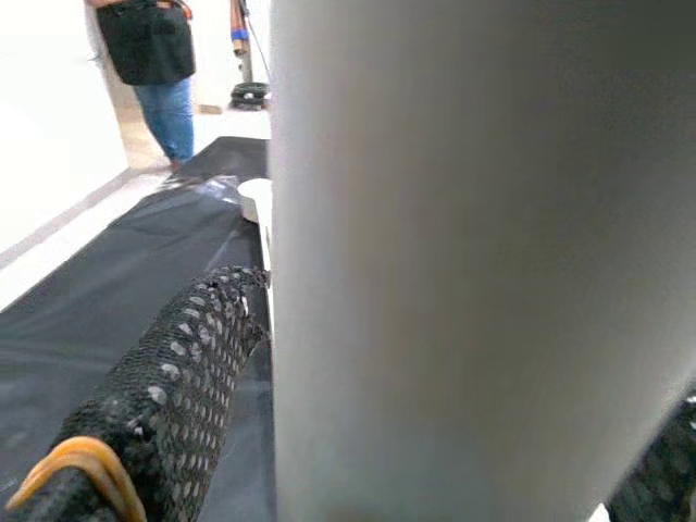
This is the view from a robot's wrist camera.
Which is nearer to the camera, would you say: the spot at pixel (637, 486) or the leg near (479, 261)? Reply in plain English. The leg near (479, 261) is closer to the camera.
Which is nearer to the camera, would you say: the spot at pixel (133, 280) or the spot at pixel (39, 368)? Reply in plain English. The spot at pixel (39, 368) is closer to the camera.
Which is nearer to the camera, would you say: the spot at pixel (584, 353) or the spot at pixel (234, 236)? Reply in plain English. The spot at pixel (584, 353) is closer to the camera.
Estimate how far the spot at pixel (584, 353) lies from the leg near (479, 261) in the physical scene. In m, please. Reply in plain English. roughly 0.017 m
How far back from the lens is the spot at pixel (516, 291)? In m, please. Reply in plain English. I'd estimate 0.045 m.
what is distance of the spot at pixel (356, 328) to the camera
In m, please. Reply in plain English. It's about 0.051 m away.
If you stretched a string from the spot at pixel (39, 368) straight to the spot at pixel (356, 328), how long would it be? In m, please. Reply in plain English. The distance is about 0.380 m.
